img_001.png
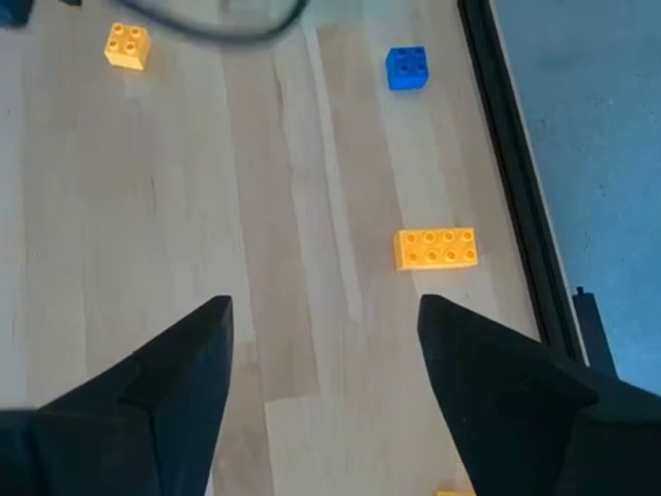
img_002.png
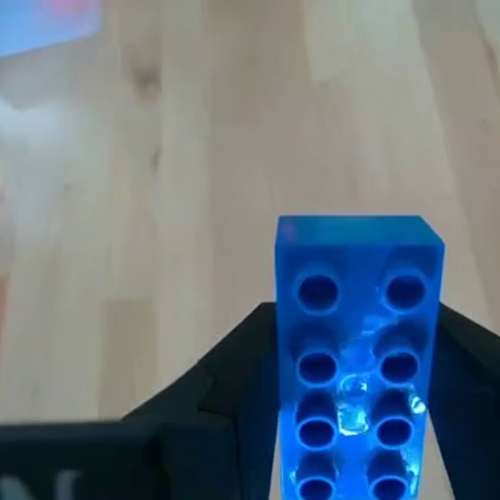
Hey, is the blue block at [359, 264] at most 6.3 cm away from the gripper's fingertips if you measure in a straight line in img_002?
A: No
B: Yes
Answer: B: Yes
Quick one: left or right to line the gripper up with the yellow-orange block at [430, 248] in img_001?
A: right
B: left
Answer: A: right
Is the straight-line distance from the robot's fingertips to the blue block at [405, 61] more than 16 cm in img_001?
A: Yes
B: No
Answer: A: Yes
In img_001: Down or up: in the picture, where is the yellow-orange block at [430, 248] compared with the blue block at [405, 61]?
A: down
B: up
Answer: A: down
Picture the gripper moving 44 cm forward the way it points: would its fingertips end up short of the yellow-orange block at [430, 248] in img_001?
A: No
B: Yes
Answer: A: No
